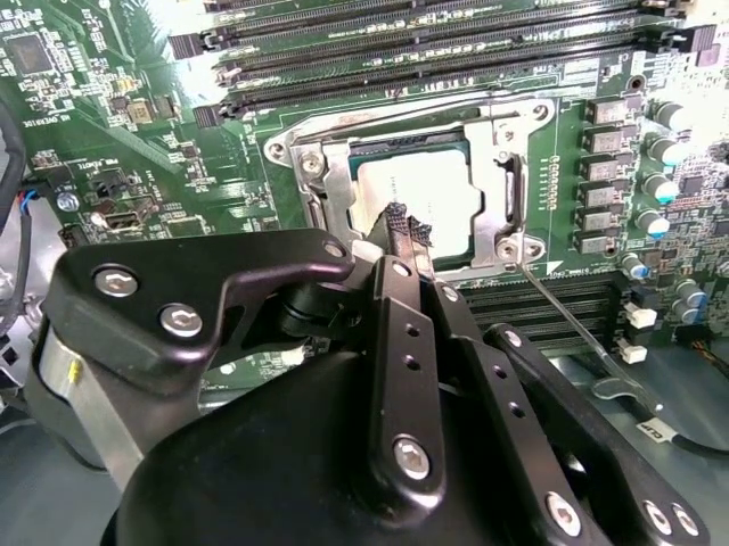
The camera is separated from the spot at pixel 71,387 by 7.2 centimeters.
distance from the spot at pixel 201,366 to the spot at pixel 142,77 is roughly 12.5 centimeters
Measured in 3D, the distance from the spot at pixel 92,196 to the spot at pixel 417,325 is 14.7 centimeters.
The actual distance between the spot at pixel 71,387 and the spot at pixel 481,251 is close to 14.4 centimeters.
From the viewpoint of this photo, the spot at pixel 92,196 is 17.5 centimeters away.
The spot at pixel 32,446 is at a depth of 22.4 centimeters.
